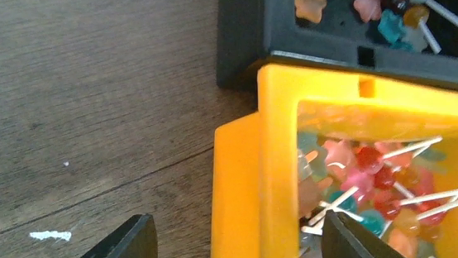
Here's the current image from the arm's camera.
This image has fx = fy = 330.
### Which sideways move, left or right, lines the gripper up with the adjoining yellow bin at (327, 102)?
right

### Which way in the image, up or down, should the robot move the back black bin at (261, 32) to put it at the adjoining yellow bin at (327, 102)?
down

